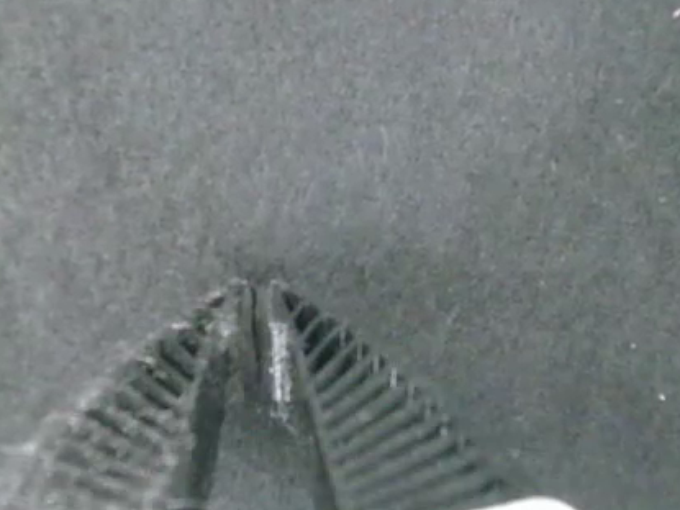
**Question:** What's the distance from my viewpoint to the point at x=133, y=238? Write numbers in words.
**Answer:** One hundred twenty millimetres

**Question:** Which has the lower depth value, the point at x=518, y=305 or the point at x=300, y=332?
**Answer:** The point at x=300, y=332

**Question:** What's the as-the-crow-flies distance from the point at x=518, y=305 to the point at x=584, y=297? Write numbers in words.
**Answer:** Twelve millimetres

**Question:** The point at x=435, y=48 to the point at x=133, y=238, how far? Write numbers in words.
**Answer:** Fifty-nine millimetres

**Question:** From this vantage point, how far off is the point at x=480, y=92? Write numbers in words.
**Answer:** One hundred twenty-six millimetres

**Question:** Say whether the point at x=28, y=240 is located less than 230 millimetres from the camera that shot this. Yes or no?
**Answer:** Yes

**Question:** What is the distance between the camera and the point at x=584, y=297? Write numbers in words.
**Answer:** One hundred thirty-five millimetres

